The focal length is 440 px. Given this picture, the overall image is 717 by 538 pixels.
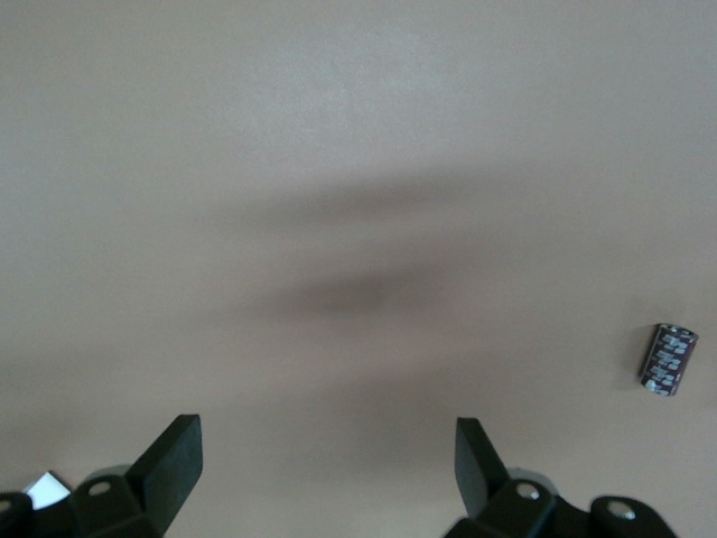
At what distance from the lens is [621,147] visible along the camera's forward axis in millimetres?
361

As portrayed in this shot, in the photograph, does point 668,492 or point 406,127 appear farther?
point 668,492

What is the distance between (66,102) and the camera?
0.352m

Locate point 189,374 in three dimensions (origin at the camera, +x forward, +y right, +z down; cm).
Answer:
(42.4, -16.8, 10.2)

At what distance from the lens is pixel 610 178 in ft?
1.209

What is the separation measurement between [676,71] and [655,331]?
22.9cm

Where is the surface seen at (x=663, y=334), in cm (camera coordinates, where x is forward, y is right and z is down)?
(39.7, 28.0, 5.9)

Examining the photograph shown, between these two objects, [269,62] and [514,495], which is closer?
[514,495]

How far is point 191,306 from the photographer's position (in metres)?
0.403

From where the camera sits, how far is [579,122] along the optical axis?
0.355m

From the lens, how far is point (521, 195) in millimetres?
373

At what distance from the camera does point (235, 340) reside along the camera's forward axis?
41.3 centimetres

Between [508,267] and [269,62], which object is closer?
[269,62]

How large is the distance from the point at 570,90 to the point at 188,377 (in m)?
0.429

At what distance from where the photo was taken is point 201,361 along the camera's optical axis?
16.52 inches

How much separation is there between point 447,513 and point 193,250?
38.6 cm

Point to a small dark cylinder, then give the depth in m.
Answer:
[669, 360], 0.392 m

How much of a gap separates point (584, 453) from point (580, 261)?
0.211 meters
